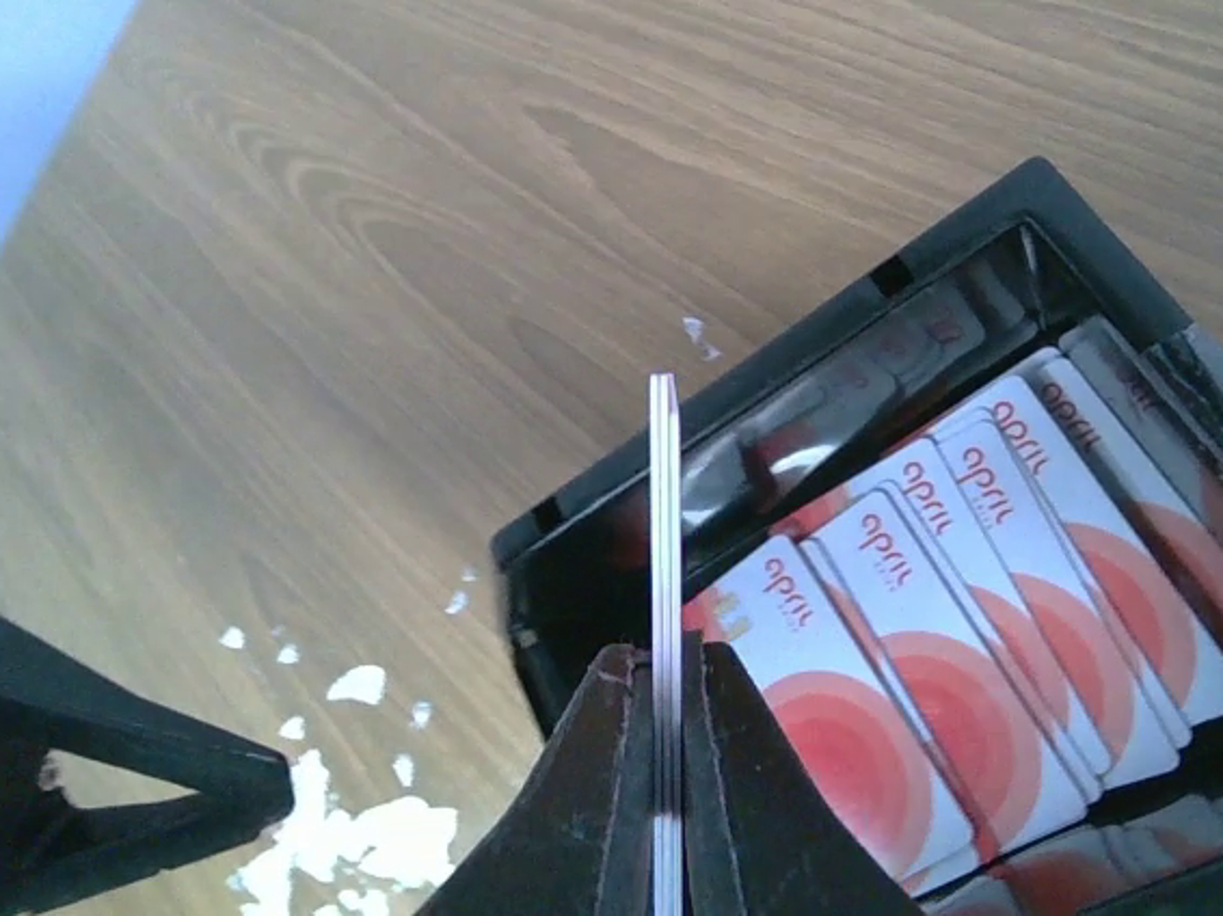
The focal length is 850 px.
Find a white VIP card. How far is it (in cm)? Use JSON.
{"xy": [986, 467], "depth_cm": 20.9}
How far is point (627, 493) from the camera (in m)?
0.18
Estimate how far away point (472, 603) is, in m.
0.29
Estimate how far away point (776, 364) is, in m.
0.17
